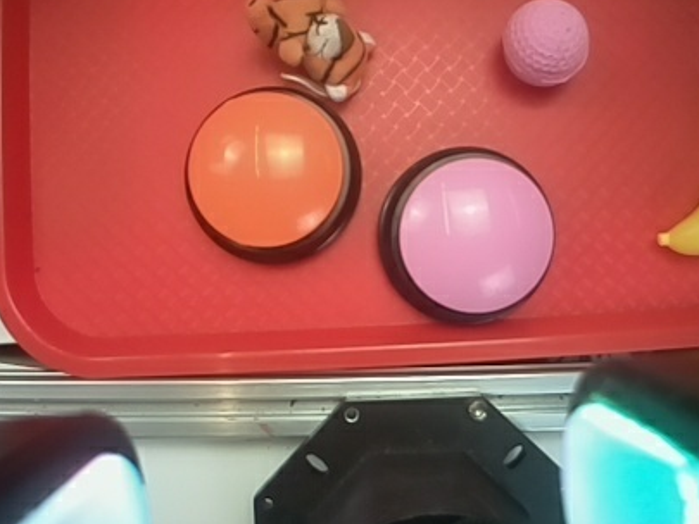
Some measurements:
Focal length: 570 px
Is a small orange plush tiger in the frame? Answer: yes
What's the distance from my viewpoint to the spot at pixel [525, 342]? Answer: The depth of the spot at pixel [525, 342] is 279 millimeters.
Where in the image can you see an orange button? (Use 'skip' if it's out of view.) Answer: [273, 169]
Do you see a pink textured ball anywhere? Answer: yes
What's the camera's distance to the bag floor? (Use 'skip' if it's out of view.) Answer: skip
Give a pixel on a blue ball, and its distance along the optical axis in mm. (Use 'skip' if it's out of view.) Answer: skip
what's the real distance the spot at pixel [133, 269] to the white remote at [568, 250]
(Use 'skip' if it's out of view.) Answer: skip
